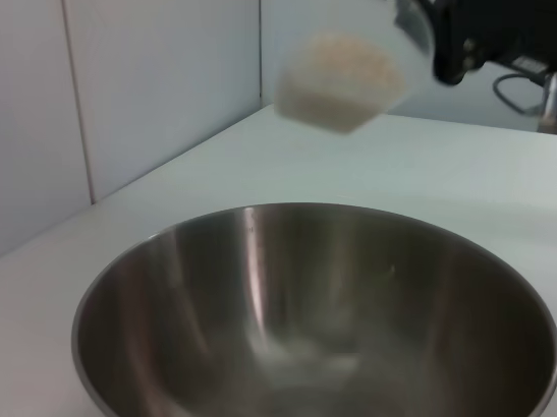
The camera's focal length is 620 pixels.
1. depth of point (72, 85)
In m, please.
0.552 m
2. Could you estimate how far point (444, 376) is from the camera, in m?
0.352 m
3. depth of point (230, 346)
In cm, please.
38.5 cm
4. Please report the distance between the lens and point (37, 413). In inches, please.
14.0 in
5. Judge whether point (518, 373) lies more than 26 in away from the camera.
no
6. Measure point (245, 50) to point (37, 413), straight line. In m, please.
0.605 m
